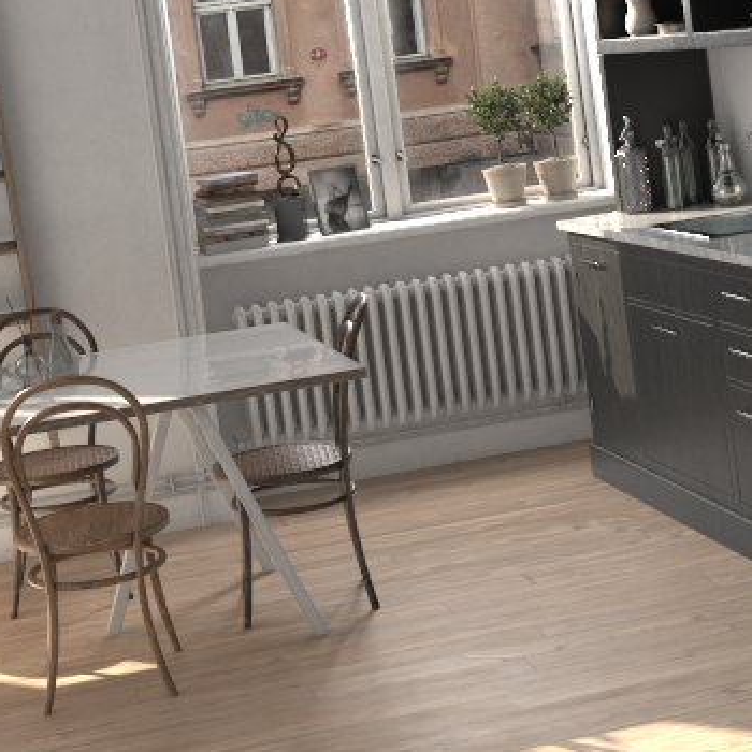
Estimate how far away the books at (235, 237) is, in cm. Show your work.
Endpoints: (200, 242), (269, 237)
Real size ≈ 26.8 cm
Size in the image = √((269 - 200)² + (242 - 237)²) = 69 px
Focal length ≈ 1910 px
Depth = focal length × real size / size in the image = 1910 × 26.8 / 69 = 741.9 cm
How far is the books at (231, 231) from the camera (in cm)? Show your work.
Endpoints: (201, 235), (269, 229)
Real size ≈ 26.2 cm
Size in the image = √((269 - 201)² + (235 - 229)²) = 68 px
Depth = focal length × real size / size in the image = 1910 × 26.2 / 68 = 735.9 cm
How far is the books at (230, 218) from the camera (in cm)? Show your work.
Endpoints: (200, 222), (269, 217)
Real size ≈ 26.6 cm
Size in the image = √((269 - 200)² + (222 - 217)²) = 69 px
Depth = focal length × real size / size in the image = 1910 × 26.6 / 69 = 736.3 cm
